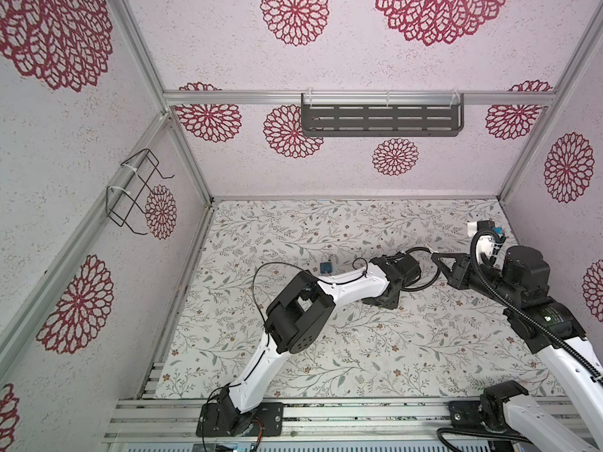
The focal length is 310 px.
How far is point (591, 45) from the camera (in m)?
0.824
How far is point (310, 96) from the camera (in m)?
0.931
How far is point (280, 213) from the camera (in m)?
1.187
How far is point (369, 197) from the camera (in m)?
1.270
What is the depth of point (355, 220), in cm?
116.5
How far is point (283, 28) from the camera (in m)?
0.817
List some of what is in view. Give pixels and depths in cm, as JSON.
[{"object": "aluminium base rail", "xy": [329, 421], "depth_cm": 76.6}]
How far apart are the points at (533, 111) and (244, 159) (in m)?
0.991
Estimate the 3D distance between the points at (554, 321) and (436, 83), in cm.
73.0
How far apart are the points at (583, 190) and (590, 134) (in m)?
0.154
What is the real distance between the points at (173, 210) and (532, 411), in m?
1.108
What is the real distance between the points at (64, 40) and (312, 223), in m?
0.784
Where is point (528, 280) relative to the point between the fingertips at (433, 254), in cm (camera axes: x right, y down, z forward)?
9.9, 2.5, -19.4
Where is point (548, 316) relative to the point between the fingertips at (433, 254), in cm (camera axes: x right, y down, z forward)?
12.3, 8.1, -20.7
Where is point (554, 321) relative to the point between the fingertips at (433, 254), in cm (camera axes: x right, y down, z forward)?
13.1, 8.8, -21.1
